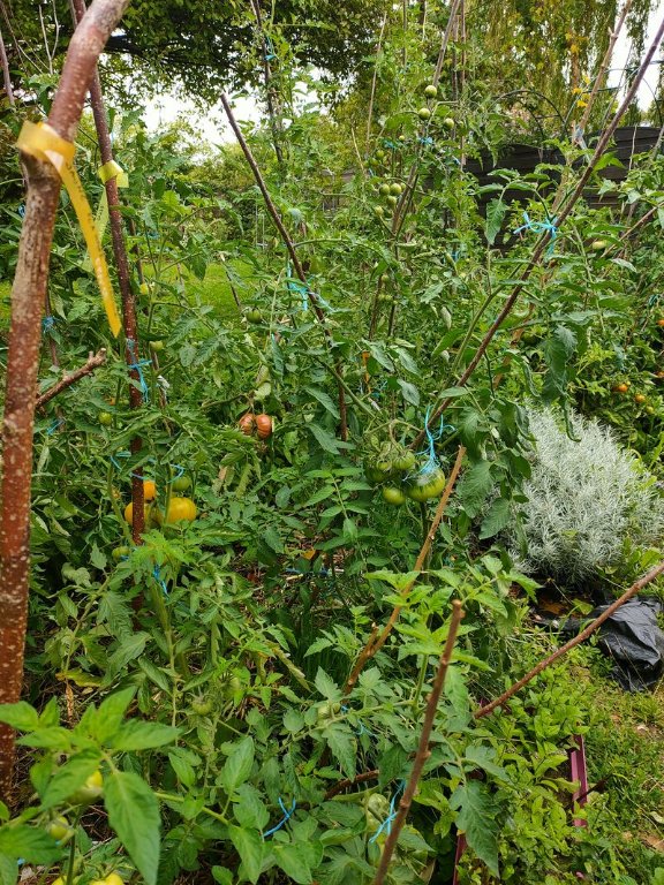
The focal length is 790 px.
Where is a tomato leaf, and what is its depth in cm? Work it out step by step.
Pixel: (477, 821)
Edges: (466, 783), (497, 876)
Span in the image = sqrt((497 - 466)**2 + (876 - 783)**2) = 98 px
Real span ~ 13.6 cm
Distance from the camera = focal length * real span / span in the image = 790 * 13.6 / 98 = 109.6 cm
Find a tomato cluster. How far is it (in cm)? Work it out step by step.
Pixel: (404, 476)
Edges: (364, 462), (443, 490)
Span in the image = sqrt((443 - 364)**2 + (490 - 462)**2) = 84 px
Real span ~ 14.5 cm
Distance from the camera = focal length * real span / span in the image = 790 * 14.5 / 84 = 136.4 cm
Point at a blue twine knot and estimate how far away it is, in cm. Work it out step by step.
Pixel: (432, 444)
Edges: (427, 473), (430, 406)
Span in the image = sqrt((430 - 427)**2 + (473 - 406)**2) = 67 px
Real span ~ 11.9 cm
Distance from the camera = focal length * real span / span in the image = 790 * 11.9 / 67 = 140.3 cm
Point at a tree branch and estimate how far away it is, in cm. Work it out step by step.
Pixel: (291, 251)
Edges: (225, 96), (346, 438)
Span in the image = sqrt((346 - 225)**2 + (438 - 96)**2) = 363 px
Real span ~ 64.6 cm
Distance from the camera = focal length * real span / span in the image = 790 * 64.6 / 363 = 140.6 cm
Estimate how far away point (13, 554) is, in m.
0.836
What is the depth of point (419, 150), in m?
1.907
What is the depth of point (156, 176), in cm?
136.6
